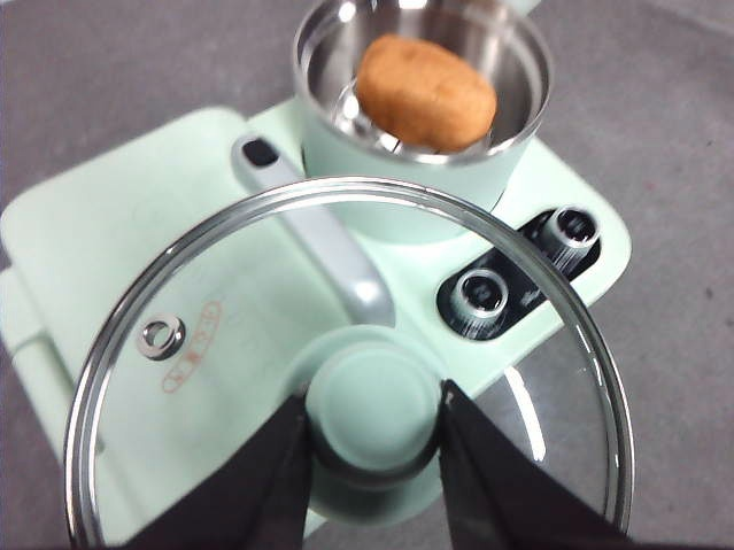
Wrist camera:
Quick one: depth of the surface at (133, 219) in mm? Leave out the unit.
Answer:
318
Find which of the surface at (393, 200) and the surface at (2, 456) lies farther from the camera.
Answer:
surface at (2, 456)
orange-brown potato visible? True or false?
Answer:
true
